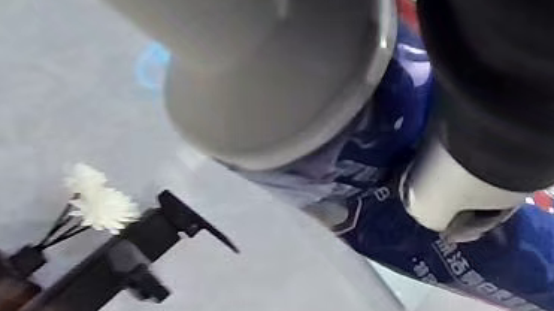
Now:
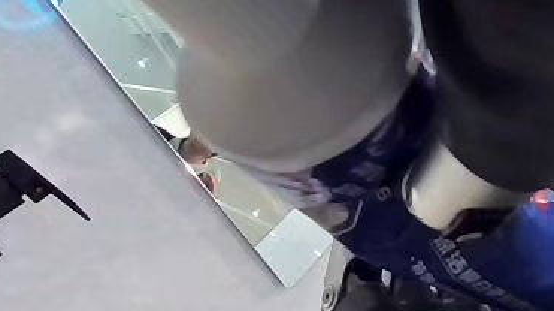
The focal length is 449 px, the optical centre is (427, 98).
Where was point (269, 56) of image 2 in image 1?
moved
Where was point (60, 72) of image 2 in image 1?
hidden
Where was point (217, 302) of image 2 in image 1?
out of view
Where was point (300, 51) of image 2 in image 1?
moved
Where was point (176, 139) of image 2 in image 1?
hidden
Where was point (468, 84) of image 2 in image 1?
on the gripper
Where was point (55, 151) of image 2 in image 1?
[203, 189]
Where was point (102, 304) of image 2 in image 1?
out of view
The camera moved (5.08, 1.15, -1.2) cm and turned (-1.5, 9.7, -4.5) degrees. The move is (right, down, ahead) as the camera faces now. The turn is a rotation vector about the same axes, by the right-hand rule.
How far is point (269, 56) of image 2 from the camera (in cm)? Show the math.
Match in image 1: it moved, so can't triangulate
Estimated depth ≈ 8.3 cm
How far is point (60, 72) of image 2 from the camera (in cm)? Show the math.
Match in image 1: hidden, so can't triangulate
Estimated depth ≈ 51.0 cm
